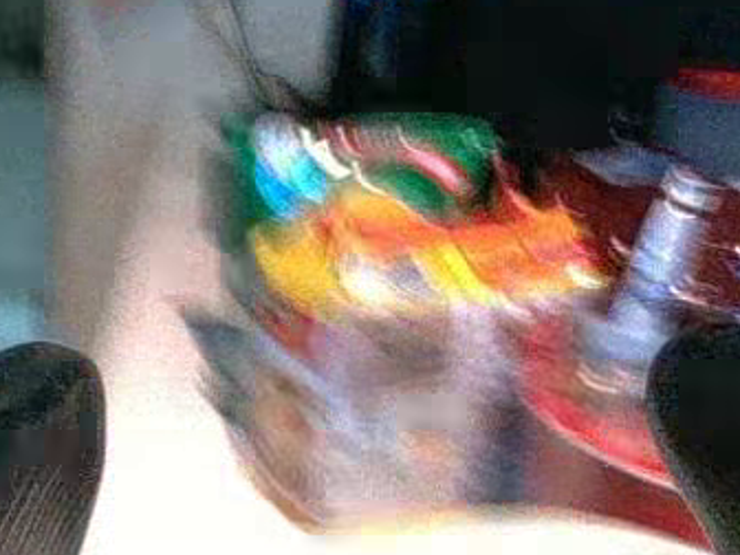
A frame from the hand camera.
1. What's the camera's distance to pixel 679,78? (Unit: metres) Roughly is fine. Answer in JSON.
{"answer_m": 0.51}
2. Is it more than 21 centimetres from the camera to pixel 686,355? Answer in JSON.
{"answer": false}
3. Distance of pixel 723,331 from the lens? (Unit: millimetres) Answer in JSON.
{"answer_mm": 99}
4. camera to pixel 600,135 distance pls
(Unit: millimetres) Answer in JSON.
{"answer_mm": 526}
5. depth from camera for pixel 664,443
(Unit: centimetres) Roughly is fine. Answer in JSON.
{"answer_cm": 10}
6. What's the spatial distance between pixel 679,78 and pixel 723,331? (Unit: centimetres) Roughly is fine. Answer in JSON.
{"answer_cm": 45}
